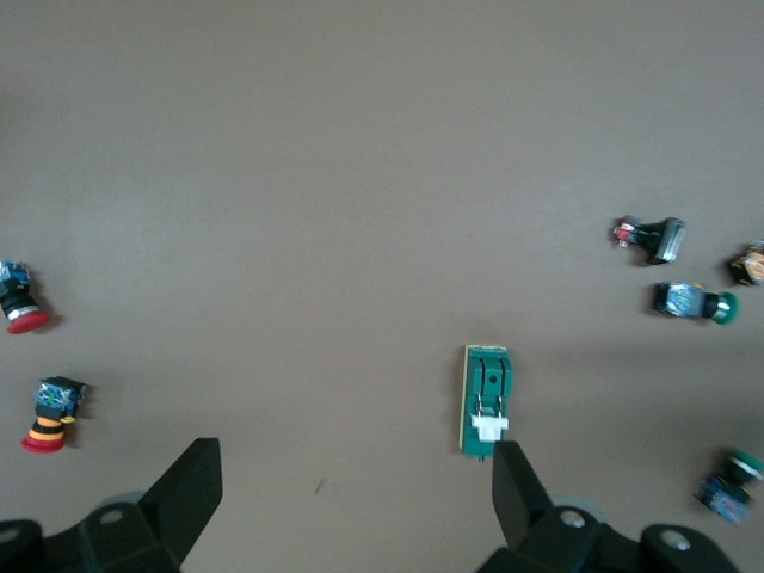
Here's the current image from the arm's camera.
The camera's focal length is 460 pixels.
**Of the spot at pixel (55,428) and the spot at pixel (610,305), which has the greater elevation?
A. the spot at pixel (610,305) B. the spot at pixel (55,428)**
B.

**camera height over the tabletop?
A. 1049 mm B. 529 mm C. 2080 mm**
B.

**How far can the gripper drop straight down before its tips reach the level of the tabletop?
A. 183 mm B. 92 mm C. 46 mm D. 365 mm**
D.

